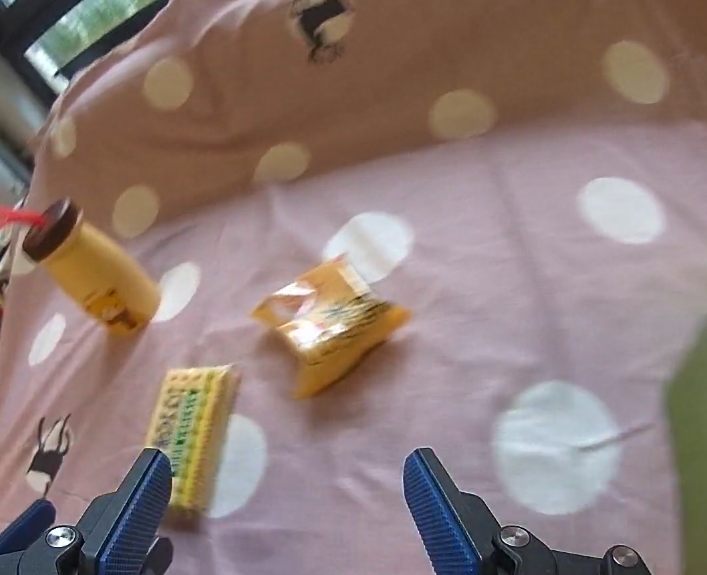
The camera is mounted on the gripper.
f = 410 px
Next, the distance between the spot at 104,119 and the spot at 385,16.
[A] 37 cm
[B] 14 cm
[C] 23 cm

A

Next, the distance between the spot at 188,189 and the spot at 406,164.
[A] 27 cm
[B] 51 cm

A

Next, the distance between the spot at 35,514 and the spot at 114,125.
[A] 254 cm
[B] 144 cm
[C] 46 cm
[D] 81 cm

C

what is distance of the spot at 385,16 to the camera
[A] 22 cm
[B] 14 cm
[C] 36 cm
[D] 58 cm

C

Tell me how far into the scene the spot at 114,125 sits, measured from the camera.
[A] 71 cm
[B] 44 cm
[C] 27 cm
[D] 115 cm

B

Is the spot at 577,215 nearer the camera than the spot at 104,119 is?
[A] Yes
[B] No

A

